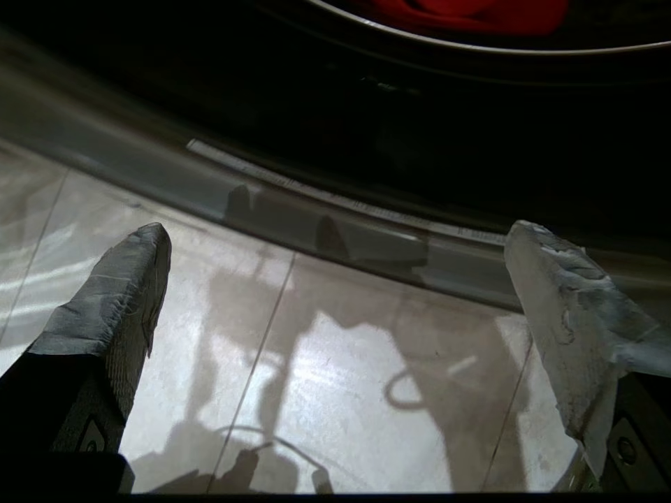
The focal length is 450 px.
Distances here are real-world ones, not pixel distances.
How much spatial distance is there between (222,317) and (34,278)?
0.864 ft

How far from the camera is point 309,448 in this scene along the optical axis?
0.581 m

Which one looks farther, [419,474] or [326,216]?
[419,474]

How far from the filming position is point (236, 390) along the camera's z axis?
582mm

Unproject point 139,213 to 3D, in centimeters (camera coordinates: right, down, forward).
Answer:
(-26.5, -5.1, 59.0)

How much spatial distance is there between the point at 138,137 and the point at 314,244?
13.1 centimetres

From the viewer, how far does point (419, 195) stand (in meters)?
0.235

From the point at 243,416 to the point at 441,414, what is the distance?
0.846 feet

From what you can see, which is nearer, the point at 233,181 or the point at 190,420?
the point at 233,181

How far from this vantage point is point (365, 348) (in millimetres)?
595

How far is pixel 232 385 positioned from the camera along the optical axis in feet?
1.910

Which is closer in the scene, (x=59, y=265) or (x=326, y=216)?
(x=326, y=216)

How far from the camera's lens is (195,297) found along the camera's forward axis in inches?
23.15

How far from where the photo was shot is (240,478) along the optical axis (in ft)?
1.882

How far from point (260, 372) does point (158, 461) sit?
17.8cm

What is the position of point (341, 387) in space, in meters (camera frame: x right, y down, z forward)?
(0.007, 0.178, 0.590)

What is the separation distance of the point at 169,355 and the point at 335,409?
23.0 cm

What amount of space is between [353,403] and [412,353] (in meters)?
0.101

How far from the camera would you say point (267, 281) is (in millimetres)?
595

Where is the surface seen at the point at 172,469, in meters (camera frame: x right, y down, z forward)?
(-0.212, 0.285, 0.570)

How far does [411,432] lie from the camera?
59.0 cm
